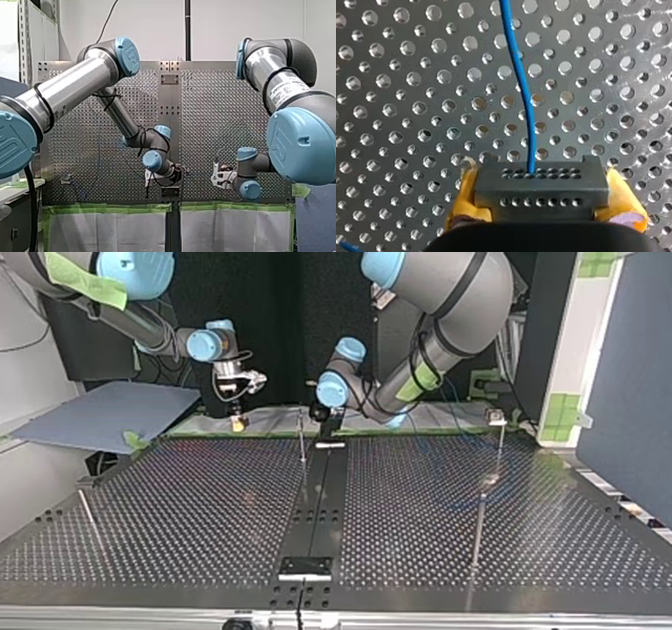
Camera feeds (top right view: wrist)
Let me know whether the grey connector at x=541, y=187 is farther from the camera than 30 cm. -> No.
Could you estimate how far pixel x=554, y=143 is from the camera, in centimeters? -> Roughly 26.3 cm.
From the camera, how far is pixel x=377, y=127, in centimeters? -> Roughly 26.9 cm.
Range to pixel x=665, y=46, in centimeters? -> Roughly 23.4 cm.
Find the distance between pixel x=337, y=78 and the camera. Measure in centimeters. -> Roughly 25.8 cm.
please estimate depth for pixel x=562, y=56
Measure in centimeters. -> Roughly 24.1 cm.
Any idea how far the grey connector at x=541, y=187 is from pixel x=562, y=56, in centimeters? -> Roughly 14.2 cm.
